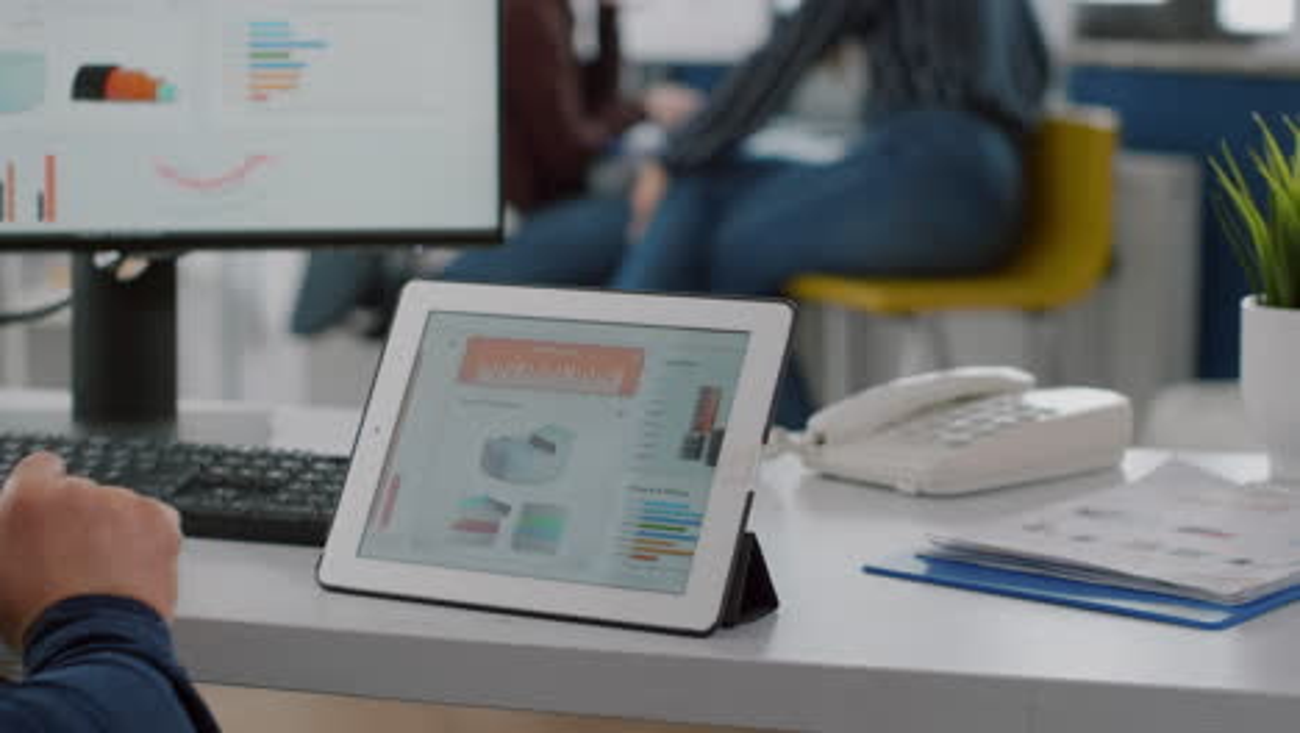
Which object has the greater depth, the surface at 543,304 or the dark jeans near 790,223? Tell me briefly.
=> The dark jeans near 790,223.
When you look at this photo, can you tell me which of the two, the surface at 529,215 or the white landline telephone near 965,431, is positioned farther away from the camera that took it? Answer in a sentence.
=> I think the surface at 529,215.
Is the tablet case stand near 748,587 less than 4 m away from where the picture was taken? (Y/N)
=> Y
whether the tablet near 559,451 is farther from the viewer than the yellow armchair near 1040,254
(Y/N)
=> N
